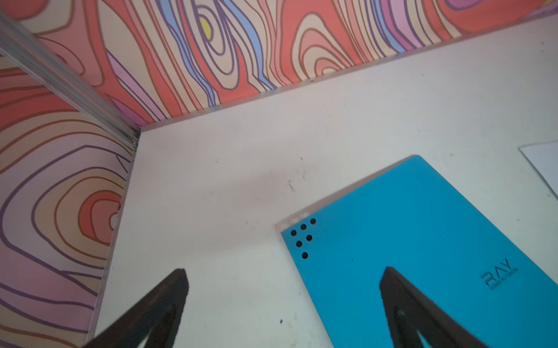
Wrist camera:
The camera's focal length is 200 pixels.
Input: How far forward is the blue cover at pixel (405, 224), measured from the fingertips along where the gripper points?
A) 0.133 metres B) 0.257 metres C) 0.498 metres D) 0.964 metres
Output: A
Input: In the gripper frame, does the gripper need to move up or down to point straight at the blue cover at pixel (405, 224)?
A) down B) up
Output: A
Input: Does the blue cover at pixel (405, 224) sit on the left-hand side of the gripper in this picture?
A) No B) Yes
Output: A
